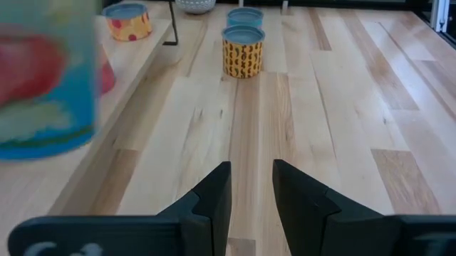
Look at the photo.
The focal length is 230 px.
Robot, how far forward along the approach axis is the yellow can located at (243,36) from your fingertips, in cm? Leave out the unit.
27.1
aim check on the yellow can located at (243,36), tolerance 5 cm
no
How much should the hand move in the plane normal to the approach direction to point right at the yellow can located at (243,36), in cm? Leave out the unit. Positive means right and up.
(0.8, 7.0)
